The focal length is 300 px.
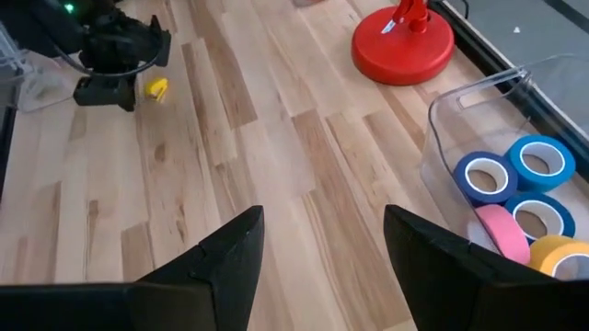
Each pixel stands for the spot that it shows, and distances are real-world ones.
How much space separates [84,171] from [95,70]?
16.0cm

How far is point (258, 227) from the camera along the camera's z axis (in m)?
0.091

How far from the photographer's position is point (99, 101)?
1.193 ft

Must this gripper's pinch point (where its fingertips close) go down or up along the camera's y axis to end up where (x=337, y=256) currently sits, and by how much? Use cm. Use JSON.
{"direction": "down", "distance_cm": 8.3}

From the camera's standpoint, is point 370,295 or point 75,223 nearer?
point 370,295

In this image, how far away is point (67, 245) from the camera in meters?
0.392

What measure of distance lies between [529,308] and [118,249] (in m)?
0.434

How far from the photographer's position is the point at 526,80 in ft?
1.201

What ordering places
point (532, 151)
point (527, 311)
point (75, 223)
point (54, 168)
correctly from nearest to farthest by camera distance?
point (527, 311), point (532, 151), point (75, 223), point (54, 168)

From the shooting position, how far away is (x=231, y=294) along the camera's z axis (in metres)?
0.070

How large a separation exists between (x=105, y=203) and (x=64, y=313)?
45.1cm

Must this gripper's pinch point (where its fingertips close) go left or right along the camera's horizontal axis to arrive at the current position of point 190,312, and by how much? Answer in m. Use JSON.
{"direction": "left", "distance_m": 0.029}

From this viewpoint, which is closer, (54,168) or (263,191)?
(263,191)

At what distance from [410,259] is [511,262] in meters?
0.026

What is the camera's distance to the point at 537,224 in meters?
0.302

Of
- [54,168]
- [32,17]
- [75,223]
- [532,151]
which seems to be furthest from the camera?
[54,168]

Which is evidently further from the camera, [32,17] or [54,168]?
[54,168]

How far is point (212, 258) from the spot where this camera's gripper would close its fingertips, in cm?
5.2

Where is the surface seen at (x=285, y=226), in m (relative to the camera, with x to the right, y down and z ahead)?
(-0.017, 0.074, 0.359)

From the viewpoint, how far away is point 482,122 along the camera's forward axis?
381mm

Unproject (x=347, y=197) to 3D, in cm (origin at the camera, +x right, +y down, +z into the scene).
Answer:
(5.8, 3.9, 36.4)

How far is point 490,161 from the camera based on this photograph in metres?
0.326

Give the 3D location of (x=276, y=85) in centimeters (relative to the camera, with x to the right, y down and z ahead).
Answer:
(-3.6, -12.7, 46.7)

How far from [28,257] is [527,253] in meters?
0.578

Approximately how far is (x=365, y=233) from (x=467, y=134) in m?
0.185

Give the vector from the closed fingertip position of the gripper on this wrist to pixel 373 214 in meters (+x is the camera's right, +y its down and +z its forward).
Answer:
(0.076, 0.039, 0.240)

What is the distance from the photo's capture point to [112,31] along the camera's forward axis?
0.360 m
